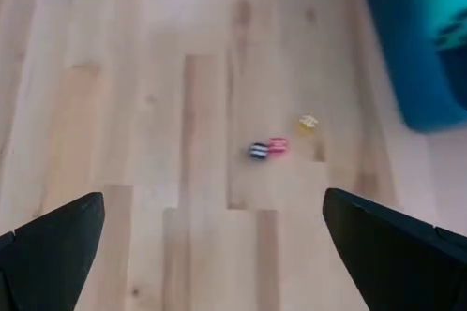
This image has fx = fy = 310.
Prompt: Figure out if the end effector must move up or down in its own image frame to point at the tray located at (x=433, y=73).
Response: Up

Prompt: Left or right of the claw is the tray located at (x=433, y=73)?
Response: Right

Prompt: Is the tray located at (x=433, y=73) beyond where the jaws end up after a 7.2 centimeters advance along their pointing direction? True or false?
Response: True

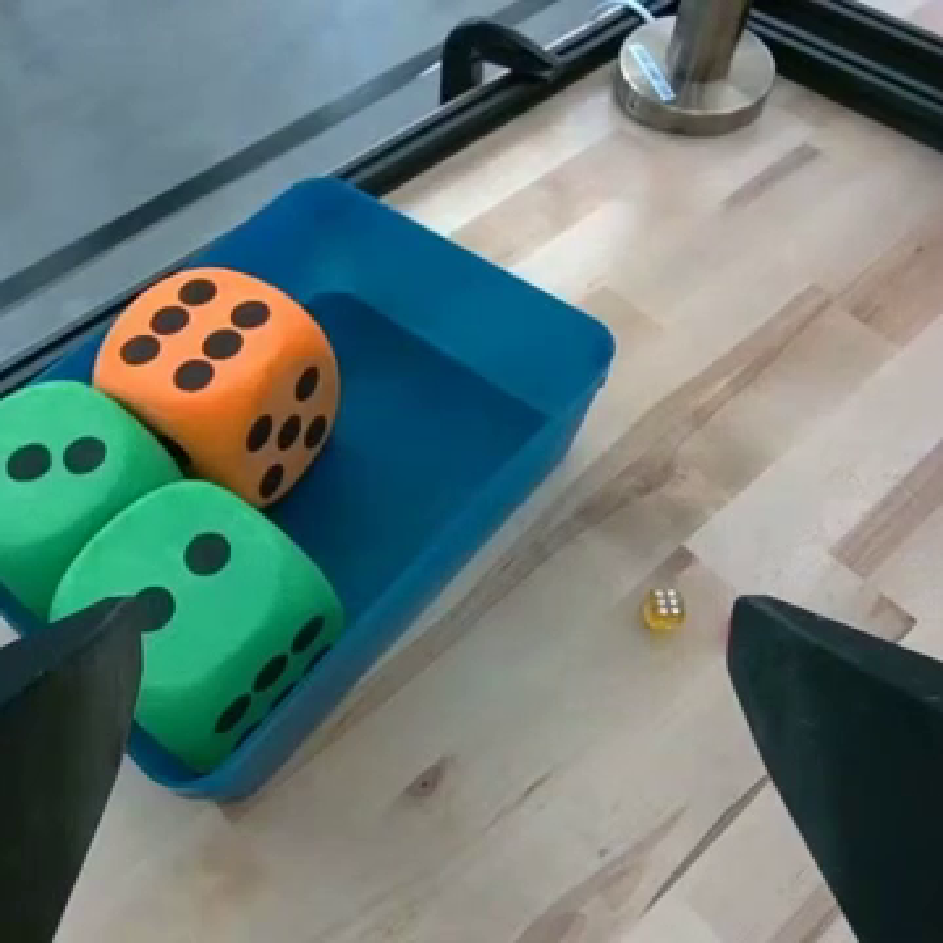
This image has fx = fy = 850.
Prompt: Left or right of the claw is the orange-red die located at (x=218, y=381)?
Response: Left

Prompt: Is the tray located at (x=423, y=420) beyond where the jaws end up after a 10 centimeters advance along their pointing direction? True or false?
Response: True

